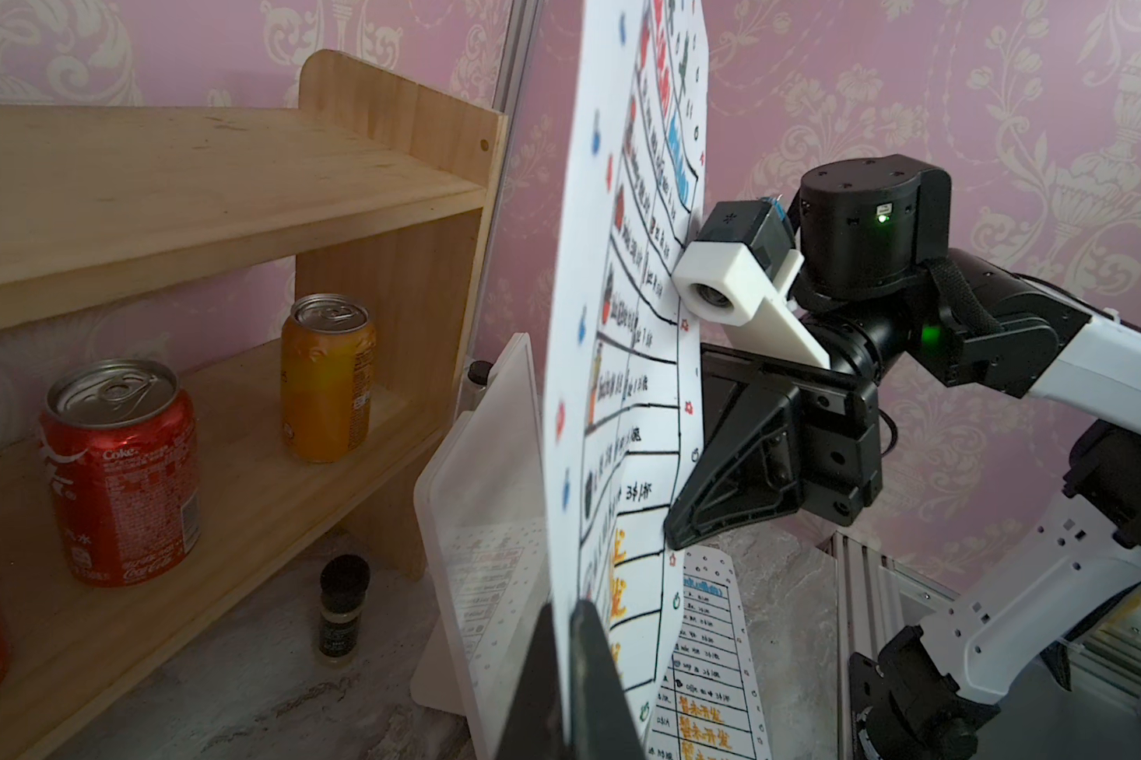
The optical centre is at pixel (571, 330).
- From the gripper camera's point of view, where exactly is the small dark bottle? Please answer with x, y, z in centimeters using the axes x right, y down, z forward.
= [-19.6, 20.6, 46.8]
